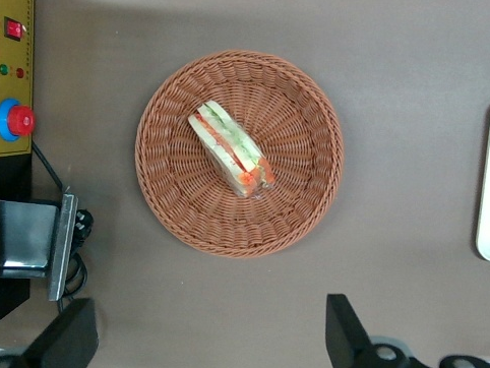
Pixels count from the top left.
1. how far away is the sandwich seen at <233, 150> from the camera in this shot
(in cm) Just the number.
49.9
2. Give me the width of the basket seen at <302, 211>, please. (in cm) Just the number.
29.2
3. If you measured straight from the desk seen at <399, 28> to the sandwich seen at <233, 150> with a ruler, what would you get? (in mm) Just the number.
323
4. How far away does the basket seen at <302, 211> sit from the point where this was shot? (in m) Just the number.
0.583
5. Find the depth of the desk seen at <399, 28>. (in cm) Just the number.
59.8
